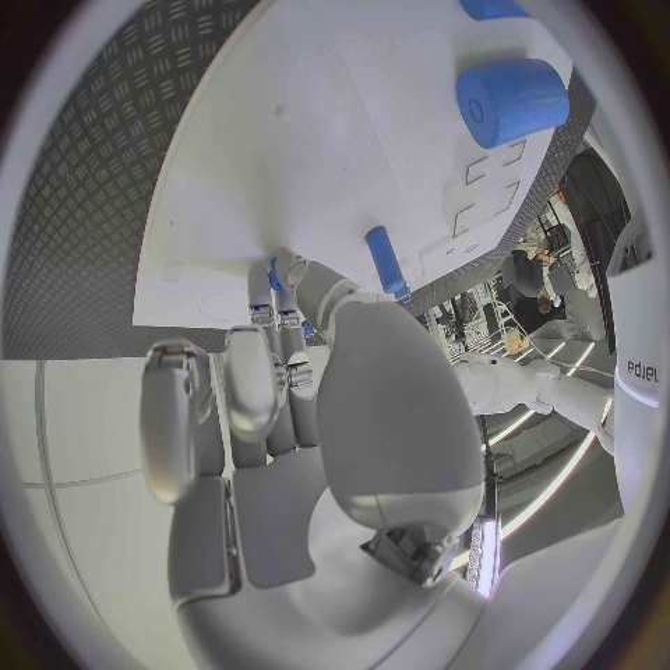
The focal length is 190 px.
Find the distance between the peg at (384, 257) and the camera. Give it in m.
Depth: 0.124m.

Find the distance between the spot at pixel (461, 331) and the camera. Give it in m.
Depth: 0.686m.

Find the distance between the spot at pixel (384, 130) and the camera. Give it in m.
Depth: 0.071m.

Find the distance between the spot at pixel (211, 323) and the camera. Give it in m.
Depth: 0.197m.

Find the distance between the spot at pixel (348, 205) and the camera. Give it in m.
Depth: 0.113m.

